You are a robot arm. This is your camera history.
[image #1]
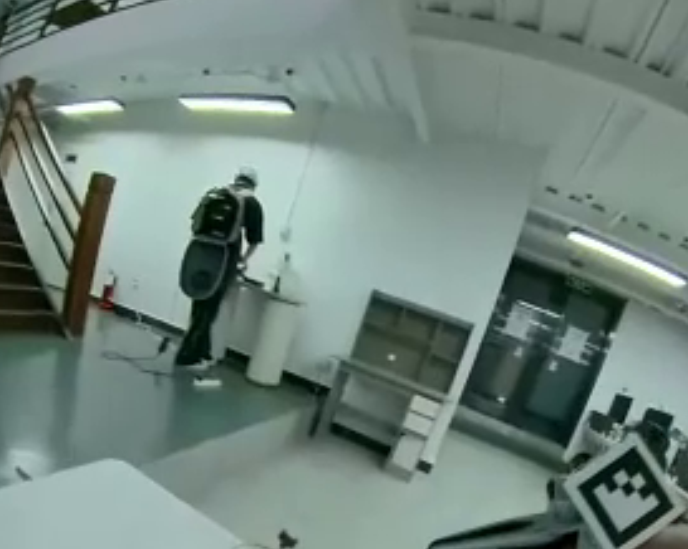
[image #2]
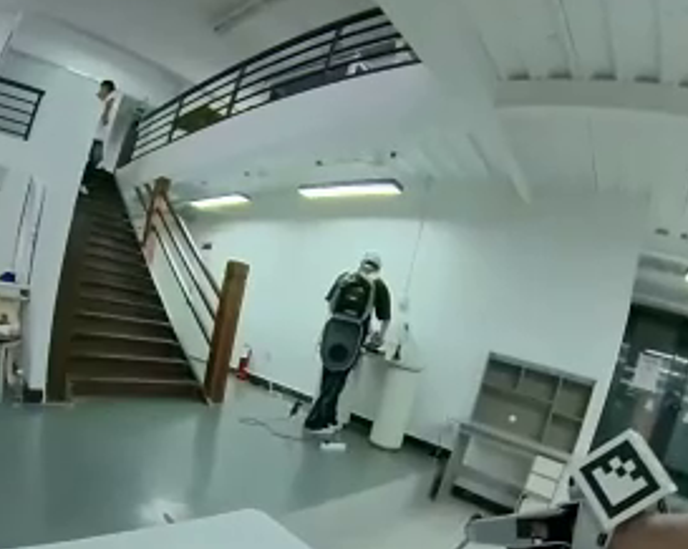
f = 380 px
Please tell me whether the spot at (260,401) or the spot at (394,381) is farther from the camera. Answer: spot at (260,401)
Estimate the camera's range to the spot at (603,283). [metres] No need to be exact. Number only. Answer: 2.8
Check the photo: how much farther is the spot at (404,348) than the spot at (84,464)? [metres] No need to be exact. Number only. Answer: 2.1
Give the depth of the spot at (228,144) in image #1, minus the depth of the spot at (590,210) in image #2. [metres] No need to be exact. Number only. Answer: 1.1
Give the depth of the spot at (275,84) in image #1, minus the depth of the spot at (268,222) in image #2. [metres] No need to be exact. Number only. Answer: -1.7
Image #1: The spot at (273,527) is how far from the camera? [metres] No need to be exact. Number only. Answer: 1.5
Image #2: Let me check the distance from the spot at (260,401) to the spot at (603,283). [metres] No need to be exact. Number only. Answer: 3.4
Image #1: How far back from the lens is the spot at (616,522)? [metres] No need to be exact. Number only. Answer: 0.2
